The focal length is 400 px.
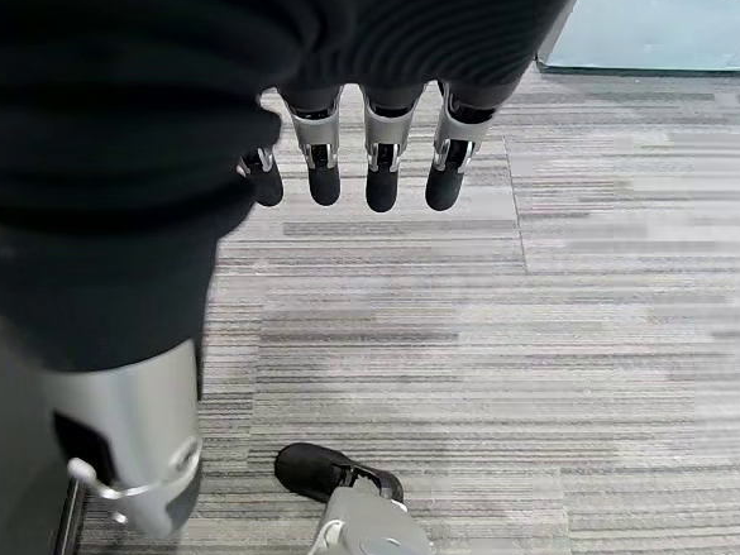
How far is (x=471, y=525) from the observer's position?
0.54 m

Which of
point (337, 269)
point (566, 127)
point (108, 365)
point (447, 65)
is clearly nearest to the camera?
point (108, 365)

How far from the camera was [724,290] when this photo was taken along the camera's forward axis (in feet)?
2.22

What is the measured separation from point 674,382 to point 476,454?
1.059ft

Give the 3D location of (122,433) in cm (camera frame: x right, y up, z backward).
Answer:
(-4.5, -2.9, -7.0)

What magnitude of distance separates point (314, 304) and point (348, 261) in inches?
3.82

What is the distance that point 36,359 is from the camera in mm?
60

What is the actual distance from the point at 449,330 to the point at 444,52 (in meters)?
0.59

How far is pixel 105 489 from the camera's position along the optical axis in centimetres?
8.1

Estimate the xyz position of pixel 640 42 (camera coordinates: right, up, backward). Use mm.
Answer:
(514, 447, -803)

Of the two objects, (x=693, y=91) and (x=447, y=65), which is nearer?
(x=447, y=65)

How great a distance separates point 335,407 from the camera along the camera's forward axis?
1.952 feet

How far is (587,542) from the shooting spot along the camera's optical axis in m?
0.53

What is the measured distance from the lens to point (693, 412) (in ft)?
1.96

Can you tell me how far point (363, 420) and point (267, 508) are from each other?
0.592 ft

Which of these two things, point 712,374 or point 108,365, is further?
point 712,374

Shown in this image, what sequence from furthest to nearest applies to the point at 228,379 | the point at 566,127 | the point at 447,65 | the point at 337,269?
the point at 566,127
the point at 337,269
the point at 228,379
the point at 447,65

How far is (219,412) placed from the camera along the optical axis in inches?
23.42

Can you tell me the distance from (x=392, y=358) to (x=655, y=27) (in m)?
0.78

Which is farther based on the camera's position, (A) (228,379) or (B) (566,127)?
(B) (566,127)

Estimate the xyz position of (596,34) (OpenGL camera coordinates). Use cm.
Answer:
(42.4, 45.5, -79.1)

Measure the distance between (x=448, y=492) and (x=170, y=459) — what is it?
55.6 centimetres

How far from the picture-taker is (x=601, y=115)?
821mm
